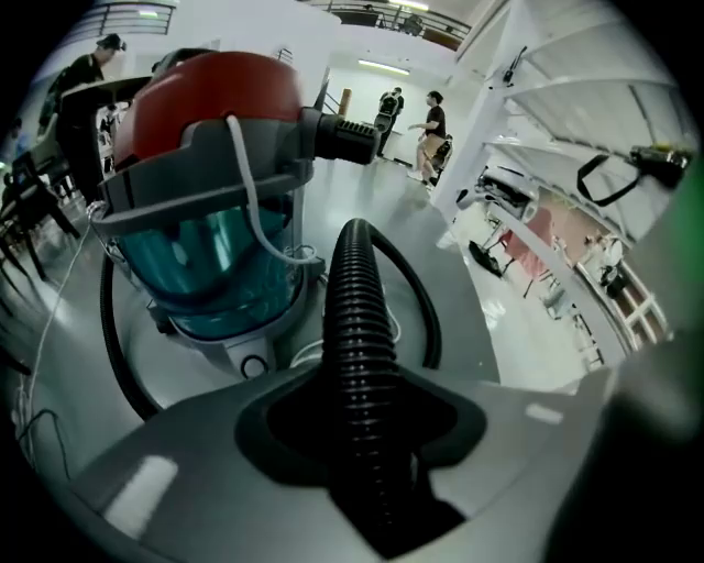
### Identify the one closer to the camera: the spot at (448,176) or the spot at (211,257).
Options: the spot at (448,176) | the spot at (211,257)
the spot at (211,257)

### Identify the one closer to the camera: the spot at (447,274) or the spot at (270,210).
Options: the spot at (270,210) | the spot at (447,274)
the spot at (270,210)

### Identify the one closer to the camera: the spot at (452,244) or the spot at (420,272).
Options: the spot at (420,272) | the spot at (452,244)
the spot at (420,272)

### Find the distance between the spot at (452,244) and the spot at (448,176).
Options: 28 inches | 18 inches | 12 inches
28 inches

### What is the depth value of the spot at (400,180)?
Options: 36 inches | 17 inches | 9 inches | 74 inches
74 inches

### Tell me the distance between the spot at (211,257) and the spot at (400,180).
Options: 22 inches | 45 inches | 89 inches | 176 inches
89 inches

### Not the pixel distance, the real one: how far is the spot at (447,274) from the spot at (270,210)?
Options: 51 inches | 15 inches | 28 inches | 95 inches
28 inches

